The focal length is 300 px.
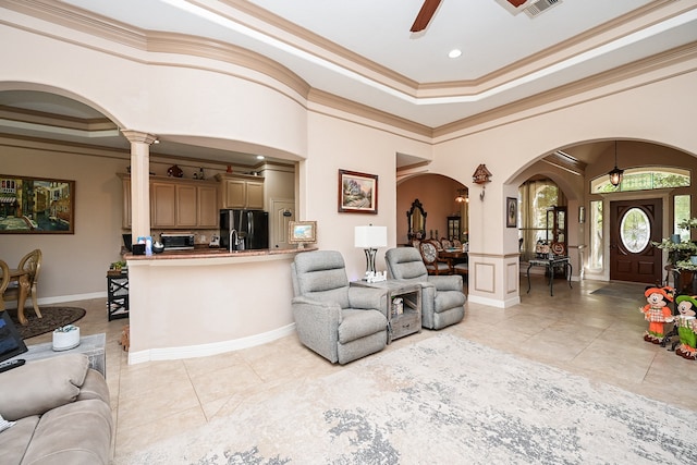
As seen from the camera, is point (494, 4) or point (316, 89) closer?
point (494, 4)

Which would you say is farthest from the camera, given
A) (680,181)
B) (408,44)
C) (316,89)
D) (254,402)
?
(680,181)

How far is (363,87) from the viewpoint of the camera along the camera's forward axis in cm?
399

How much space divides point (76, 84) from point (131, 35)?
695mm

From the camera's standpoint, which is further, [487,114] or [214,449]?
[487,114]

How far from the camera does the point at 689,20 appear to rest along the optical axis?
273 cm

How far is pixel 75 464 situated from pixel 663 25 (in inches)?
206

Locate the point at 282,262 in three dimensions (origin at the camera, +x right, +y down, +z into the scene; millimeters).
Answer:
(-820, 380, 3697)

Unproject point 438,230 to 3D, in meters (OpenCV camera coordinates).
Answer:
(2.71, -0.07, 8.97)

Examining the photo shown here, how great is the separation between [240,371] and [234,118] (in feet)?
8.44

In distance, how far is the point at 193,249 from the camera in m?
6.02

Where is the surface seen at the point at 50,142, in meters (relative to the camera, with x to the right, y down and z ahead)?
(-5.24, -1.59, 5.22)

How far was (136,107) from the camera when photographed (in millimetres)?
2898

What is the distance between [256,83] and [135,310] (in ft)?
8.82

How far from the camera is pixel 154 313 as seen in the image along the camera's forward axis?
117 inches

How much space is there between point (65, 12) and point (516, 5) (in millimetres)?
3678

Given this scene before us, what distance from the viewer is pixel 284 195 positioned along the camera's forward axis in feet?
23.0

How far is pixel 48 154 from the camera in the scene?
206 inches

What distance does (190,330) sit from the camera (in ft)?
10.2

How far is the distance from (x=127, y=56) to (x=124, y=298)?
10.8 ft

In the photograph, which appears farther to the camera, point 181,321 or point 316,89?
point 316,89

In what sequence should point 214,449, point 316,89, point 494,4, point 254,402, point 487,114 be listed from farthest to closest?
1. point 487,114
2. point 316,89
3. point 494,4
4. point 254,402
5. point 214,449

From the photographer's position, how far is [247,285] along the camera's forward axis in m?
3.37
